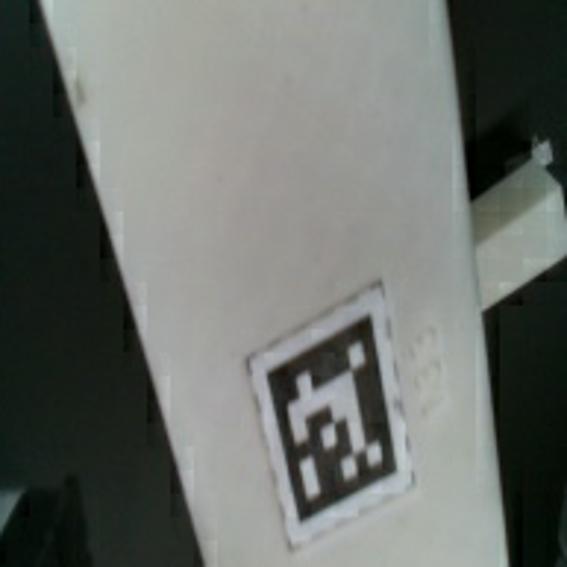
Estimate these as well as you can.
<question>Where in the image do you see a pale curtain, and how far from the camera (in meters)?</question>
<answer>not found</answer>
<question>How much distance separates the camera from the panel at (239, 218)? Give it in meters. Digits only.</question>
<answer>0.078</answer>
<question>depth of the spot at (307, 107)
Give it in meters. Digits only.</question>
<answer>0.075</answer>
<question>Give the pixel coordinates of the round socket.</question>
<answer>not in this picture</answer>
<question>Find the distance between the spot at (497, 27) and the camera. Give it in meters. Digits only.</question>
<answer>0.231</answer>
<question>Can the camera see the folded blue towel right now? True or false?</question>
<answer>false</answer>
